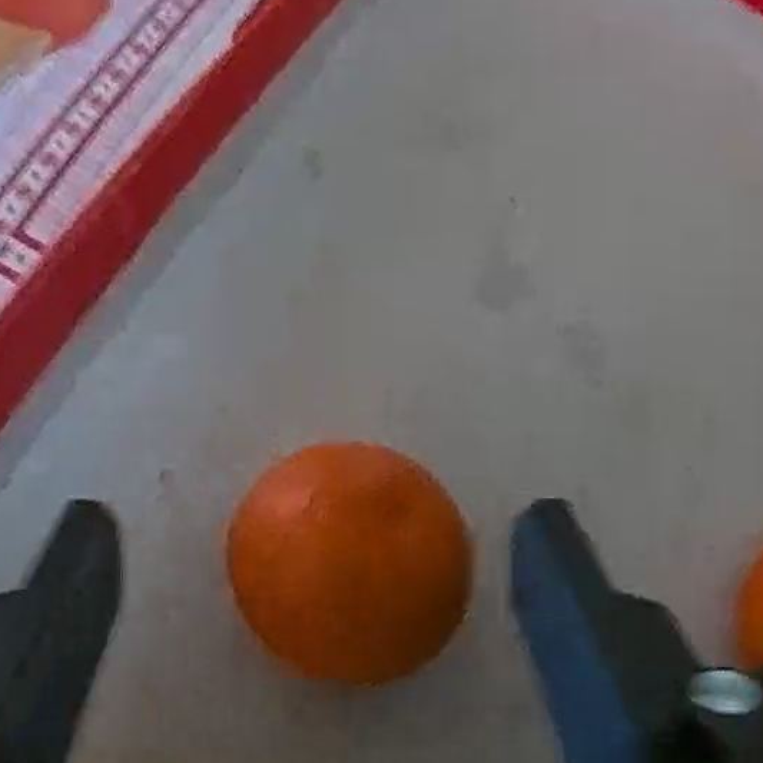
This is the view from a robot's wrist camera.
Operator: I'm curious how wide the largest orange @ (348, 561) is.
Robot: 0.035 m
